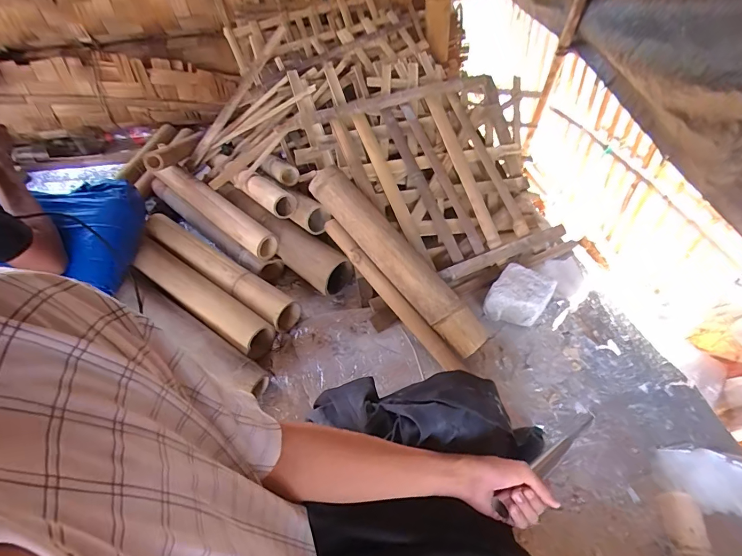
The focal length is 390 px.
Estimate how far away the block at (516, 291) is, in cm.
90.6
